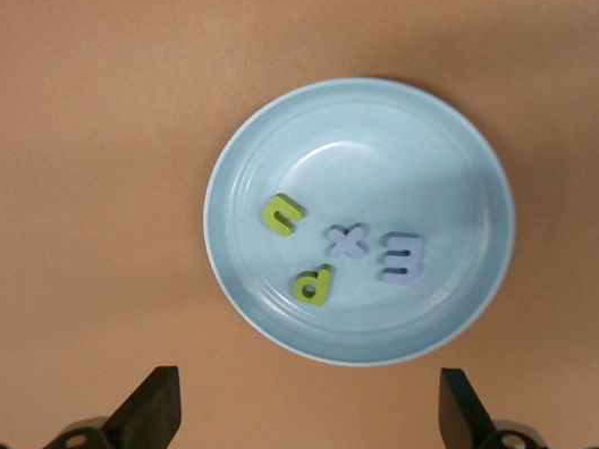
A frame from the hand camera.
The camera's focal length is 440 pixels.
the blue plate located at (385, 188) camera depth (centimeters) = 29.4
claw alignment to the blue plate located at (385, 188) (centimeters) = right 4.2 and up 7.6
